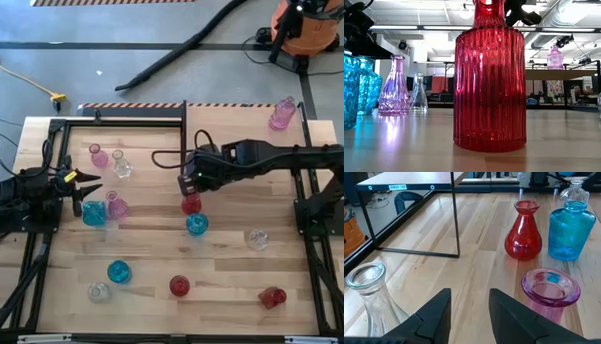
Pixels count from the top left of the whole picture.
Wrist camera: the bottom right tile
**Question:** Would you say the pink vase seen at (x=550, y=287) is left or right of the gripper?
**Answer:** right

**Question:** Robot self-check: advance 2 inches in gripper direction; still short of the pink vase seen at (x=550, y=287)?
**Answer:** nope

